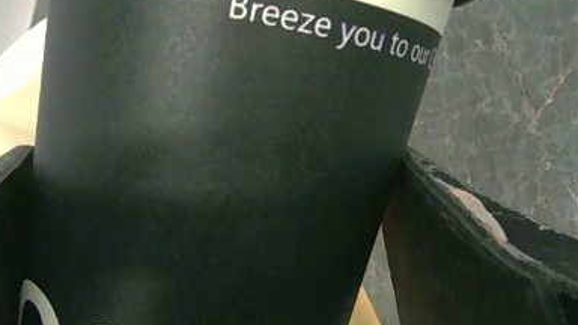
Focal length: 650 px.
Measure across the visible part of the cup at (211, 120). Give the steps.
True size ~ 6.7 cm
Edge pixels: (39, 112), (408, 131)
Size in pixels = sqrt((408 - 39)**2 + (131 - 112)**2) = 369 px
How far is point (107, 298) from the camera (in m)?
0.11
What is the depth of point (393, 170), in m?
0.12
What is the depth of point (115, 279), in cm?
10.6
